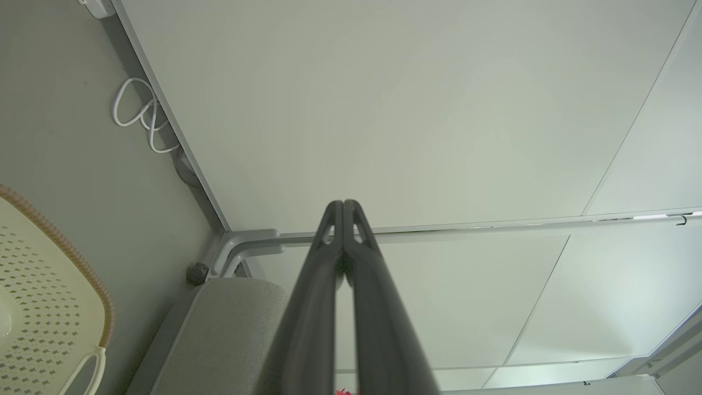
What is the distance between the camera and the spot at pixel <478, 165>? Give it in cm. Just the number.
74.1
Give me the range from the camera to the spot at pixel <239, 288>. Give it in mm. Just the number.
682
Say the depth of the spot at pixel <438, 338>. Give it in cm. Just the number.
134.1
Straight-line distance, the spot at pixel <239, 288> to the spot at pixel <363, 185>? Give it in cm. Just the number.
43.3
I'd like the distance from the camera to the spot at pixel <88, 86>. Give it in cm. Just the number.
52.1
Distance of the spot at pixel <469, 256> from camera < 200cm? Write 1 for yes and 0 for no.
1
